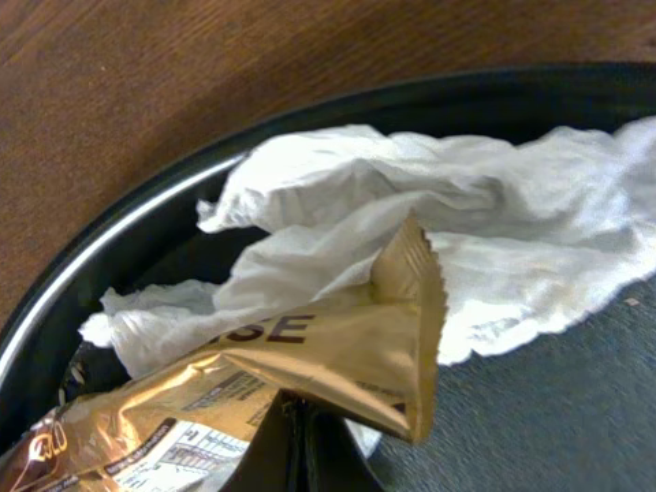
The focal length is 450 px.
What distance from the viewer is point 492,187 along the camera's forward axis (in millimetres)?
90

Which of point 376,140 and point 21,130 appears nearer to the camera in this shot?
point 376,140

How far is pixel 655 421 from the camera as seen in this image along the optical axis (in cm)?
10.8

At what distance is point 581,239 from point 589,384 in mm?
45

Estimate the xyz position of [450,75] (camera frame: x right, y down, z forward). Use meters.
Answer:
(0.025, -0.034, 0.090)

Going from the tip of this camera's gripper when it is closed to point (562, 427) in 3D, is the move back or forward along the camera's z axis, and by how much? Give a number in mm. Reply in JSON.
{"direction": "forward", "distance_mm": 19}

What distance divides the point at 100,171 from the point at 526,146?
0.403ft

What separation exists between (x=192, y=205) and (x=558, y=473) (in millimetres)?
117

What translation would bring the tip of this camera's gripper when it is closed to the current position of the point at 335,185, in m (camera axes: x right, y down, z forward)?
(0.007, -0.047, 0.002)

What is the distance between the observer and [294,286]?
0.312 feet

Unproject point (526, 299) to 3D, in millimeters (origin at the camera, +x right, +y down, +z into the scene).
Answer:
(39, 11, 88)

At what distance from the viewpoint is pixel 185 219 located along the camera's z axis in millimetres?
118

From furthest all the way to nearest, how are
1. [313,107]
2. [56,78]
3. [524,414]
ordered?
[56,78], [524,414], [313,107]

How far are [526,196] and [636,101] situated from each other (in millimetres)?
27

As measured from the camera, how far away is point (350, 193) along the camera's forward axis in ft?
0.320

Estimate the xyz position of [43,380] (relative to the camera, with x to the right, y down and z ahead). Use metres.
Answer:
(-0.098, 0.046, 0.147)

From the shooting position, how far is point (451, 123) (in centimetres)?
9.4

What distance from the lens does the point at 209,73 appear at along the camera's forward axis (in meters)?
0.124

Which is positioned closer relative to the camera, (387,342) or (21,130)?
(387,342)

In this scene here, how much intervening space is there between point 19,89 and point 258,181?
104mm

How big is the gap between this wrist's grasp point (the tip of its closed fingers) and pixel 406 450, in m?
0.047

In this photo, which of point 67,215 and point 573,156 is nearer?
point 573,156

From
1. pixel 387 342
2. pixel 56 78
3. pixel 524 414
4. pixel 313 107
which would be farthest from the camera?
pixel 56 78

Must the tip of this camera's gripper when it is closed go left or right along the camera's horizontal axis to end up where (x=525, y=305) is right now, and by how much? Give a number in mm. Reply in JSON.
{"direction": "right", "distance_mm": 44}

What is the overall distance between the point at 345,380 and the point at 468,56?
0.269 feet

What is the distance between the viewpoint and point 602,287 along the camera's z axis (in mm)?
86

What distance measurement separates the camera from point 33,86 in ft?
0.460
